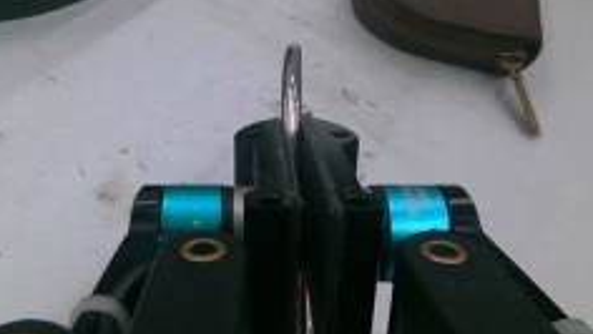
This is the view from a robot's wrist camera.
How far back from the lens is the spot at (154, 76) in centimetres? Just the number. 21.7
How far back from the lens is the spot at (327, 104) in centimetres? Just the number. 22.7
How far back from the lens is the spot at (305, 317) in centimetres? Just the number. 9.4
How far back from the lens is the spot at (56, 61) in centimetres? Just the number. 21.2
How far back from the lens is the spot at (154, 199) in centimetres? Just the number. 8.9
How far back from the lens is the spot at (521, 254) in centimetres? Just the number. 20.3
